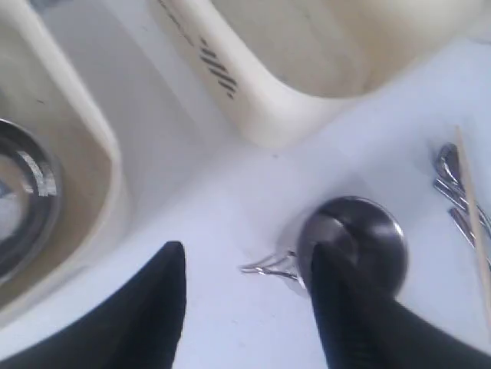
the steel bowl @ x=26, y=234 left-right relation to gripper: left
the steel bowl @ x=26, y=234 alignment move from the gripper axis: left: 162 millimetres; down: 73 millimetres
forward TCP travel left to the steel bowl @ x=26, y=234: 145 millimetres
